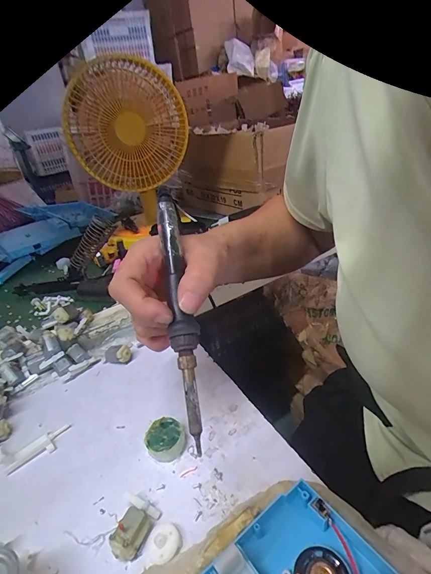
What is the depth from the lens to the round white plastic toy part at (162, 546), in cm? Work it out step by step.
Edge pixels: (162, 523), (162, 565)
Real size across the line of sight: about 2.9 cm
Size in the image = 565 - 523 = 42 px
Focal length: about 330 px
Depth = focal length * real size / size in the image = 330 * 2.9 / 42 = 22.8 cm
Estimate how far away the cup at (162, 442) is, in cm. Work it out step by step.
Edge pixels: (165, 416), (165, 462)
Real size across the line of sight: about 4.0 cm
Size in the image = 462 - 416 = 46 px
Depth = focal length * real size / size in the image = 330 * 4.0 / 46 = 28.7 cm
